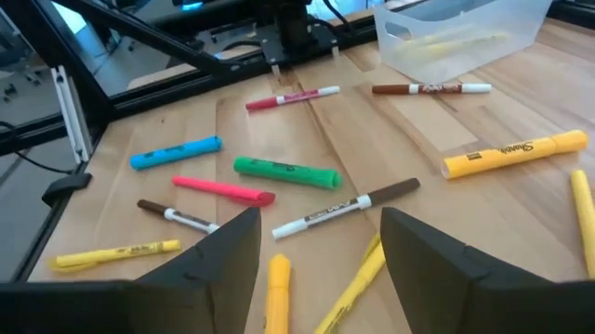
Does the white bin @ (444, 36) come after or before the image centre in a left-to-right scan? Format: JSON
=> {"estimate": "after"}
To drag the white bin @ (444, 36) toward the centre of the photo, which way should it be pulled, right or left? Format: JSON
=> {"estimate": "left"}
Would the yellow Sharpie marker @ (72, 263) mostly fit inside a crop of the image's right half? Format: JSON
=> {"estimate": "no"}
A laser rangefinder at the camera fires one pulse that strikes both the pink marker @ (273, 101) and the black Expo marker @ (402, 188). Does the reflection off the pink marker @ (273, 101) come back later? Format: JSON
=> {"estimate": "yes"}
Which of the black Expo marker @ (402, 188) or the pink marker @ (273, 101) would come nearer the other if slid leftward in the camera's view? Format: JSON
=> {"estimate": "the black Expo marker"}
